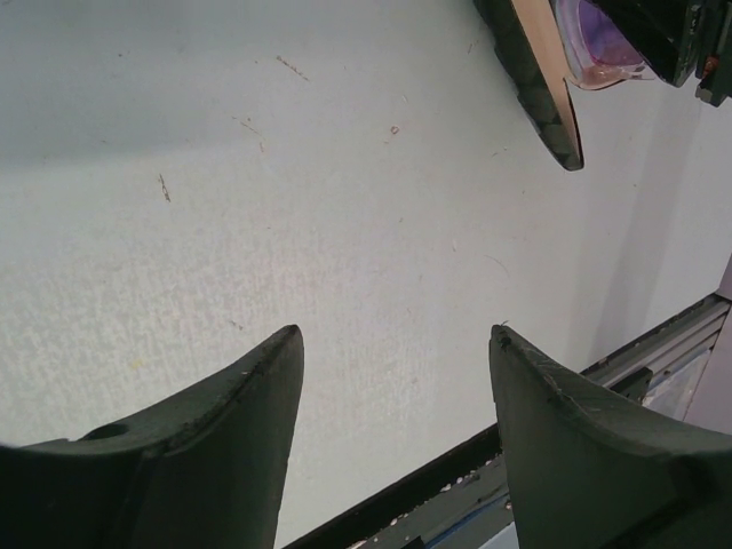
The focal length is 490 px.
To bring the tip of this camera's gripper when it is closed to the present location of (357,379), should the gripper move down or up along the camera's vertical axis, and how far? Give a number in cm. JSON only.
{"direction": "down", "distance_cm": 4.3}

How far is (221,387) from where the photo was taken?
0.097 meters

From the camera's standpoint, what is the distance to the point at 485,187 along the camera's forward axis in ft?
0.925

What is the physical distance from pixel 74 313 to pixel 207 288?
4.8cm

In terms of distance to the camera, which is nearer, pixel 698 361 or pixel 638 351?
pixel 638 351

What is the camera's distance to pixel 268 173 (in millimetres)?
207

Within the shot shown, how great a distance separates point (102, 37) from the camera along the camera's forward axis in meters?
0.158

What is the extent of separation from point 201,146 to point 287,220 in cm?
4.8

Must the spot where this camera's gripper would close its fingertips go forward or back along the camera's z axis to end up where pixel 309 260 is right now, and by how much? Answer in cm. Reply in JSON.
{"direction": "forward", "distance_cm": 8.6}

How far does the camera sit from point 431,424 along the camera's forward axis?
34.9cm

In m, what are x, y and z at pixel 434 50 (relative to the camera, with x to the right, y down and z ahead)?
(0.032, -0.104, 0.226)

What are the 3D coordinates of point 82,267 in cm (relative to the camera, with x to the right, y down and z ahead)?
(-10.1, -0.3, 18.2)

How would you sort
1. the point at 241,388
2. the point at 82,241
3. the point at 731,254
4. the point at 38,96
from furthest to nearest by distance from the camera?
the point at 731,254
the point at 82,241
the point at 38,96
the point at 241,388

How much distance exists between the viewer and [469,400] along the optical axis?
14.38 inches

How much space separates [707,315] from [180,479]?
0.722 meters

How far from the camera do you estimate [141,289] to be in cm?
19.7

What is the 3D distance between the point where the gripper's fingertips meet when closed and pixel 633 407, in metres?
0.077

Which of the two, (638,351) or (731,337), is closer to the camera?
(638,351)

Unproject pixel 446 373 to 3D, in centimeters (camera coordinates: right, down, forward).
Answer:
(5.6, 6.8, 33.5)

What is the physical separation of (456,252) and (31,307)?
8.13 inches

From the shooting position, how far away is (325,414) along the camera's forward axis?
0.284m

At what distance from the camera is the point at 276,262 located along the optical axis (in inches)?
8.90

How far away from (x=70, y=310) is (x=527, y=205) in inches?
9.97

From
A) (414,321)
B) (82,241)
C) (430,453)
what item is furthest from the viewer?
(430,453)

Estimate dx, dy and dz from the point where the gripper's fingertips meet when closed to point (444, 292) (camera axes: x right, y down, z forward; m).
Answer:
(0.039, -0.007, 0.150)

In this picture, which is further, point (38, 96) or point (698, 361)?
point (698, 361)

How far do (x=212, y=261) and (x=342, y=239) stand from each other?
0.063 m
